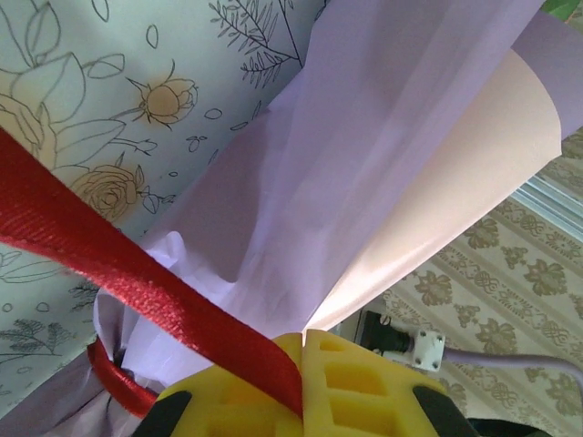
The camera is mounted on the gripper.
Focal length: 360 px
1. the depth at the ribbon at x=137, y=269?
Approx. 0.056m.
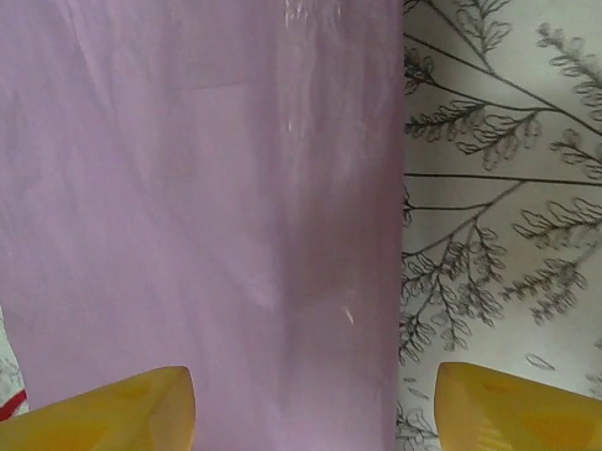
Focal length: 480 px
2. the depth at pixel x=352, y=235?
Approx. 0.111m.
